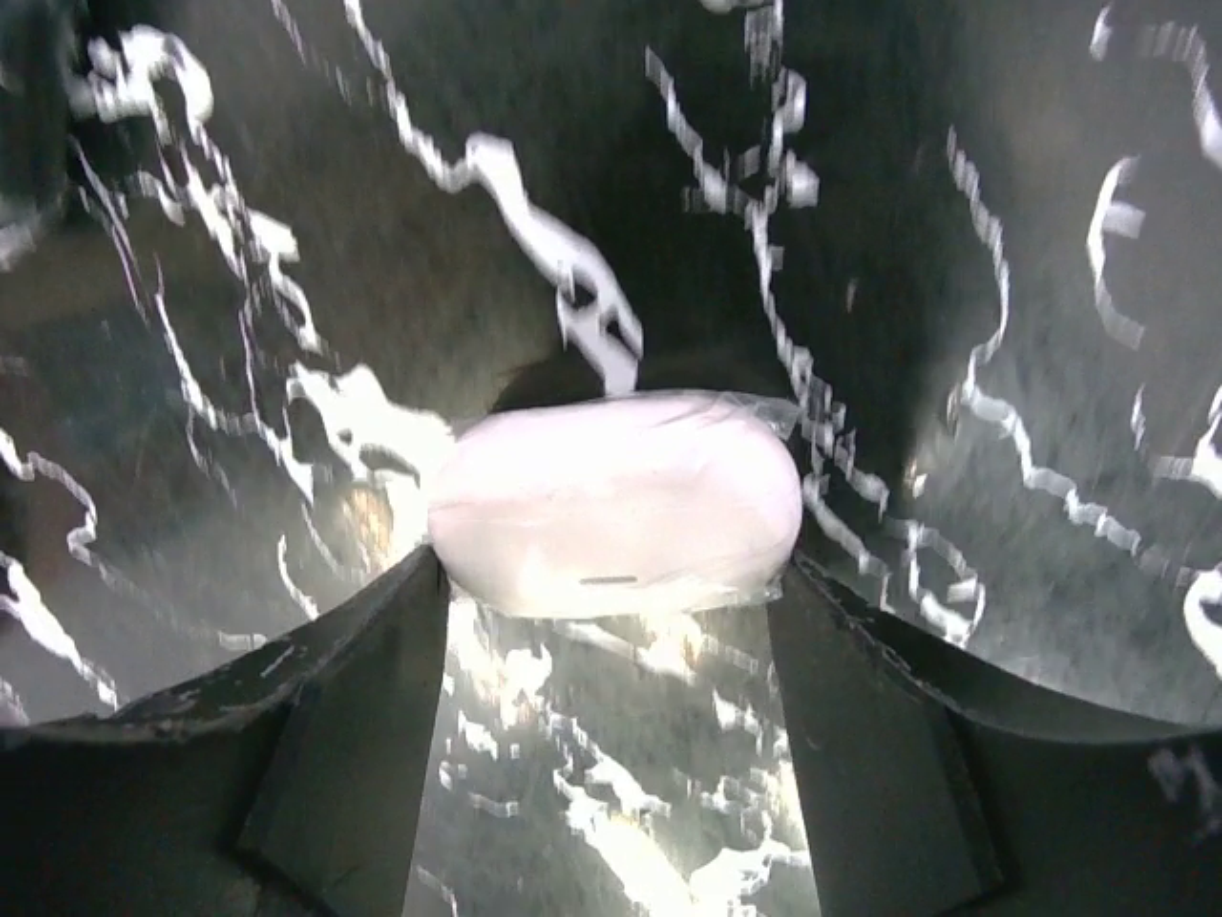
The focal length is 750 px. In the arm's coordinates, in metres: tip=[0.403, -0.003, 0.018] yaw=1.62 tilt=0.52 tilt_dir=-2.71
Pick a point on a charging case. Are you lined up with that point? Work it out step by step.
Charging case: at (642, 505)
Where the gripper would land: (609, 564)
Gap right in the image ≈ 0.010 m
Gap up in the image ≈ 0.024 m
Image right, in the arm's axes = (cos(yaw), sin(yaw)) = (cos(1.62), sin(1.62)) = (-0.049, 0.999)
Image up, in the arm's axes = (-sin(yaw), cos(yaw)) = (-0.999, -0.049)
Move = gap right × image right + gap up × image up = 0.010 × (-0.049, 0.999) + 0.024 × (-0.999, -0.049) = (-0.024, 0.009) m
Goal = tip + move = (0.403, -0.003) + (-0.024, 0.009) = (0.379, 0.006) m
Distance to move = √((-0.024)² + 0.009²) = 0.026 m
Lined up (within 0.02 m)? 0.026 ≥ 0.02, so no
